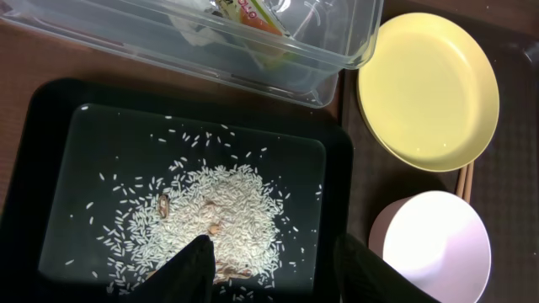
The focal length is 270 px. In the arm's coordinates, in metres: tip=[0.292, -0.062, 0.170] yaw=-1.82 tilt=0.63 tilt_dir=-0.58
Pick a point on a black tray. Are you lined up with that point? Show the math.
Black tray: at (96, 140)
Spot straight below the gripper: (228, 210)
Error right in the picture ≈ -0.121 m
Error up in the picture ≈ 0.063 m
Picture right, in the arm's axes = (cos(yaw), sin(yaw)) = (cos(-1.82), sin(-1.82)) = (-0.247, -0.969)
Picture up, in the arm's axes = (-sin(yaw), cos(yaw)) = (0.969, -0.247)
Move = error right · picture right + error up · picture up = -0.121 · (-0.247, -0.969) + 0.063 · (0.969, -0.247) = (0.091, 0.102) m
Target = tip + move = (0.292, -0.062) + (0.091, 0.102) = (0.383, 0.040) m
Length of the move = √(0.091² + 0.102²) = 0.137 m
Lined up (within 0.02 m)? 0.137 ≥ 0.02, so no
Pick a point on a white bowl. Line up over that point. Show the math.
White bowl: at (429, 236)
Spot straight below the gripper: (228, 210)
Error right in the picture ≈ 0.222 m
Error up in the picture ≈ -0.030 m
Picture right, in the arm's axes = (cos(yaw), sin(yaw)) = (cos(-1.82), sin(-1.82)) = (-0.247, -0.969)
Picture up, in the arm's axes = (-sin(yaw), cos(yaw)) = (0.969, -0.247)
Move = error right · picture right + error up · picture up = 0.222 · (-0.247, -0.969) + (-0.030) · (0.969, -0.247) = (-0.084, -0.208) m
Target = tip + move = (0.292, -0.062) + (-0.084, -0.208) = (0.208, -0.270) m
Length of the move = √((-0.084)² + (-0.208)²) = 0.224 m
Lined up before the move (within 0.02 m)? 0.224 ≥ 0.02, so no
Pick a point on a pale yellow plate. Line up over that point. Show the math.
Pale yellow plate: at (429, 102)
Spot straight below the gripper: (228, 210)
Error right in the picture ≈ 0.235 m
Error up in the picture ≈ 0.126 m
Picture right, in the arm's axes = (cos(yaw), sin(yaw)) = (cos(-1.82), sin(-1.82)) = (-0.247, -0.969)
Picture up, in the arm's axes = (-sin(yaw), cos(yaw)) = (0.969, -0.247)
Move = error right · picture right + error up · picture up = 0.235 · (-0.247, -0.969) + 0.126 · (0.969, -0.247) = (0.064, -0.259) m
Target = tip + move = (0.292, -0.062) + (0.064, -0.259) = (0.356, -0.321) m
Length of the move = √(0.064² + (-0.259)²) = 0.267 m
Lined up before the move (within 0.02 m)? 0.267 ≥ 0.02, so no
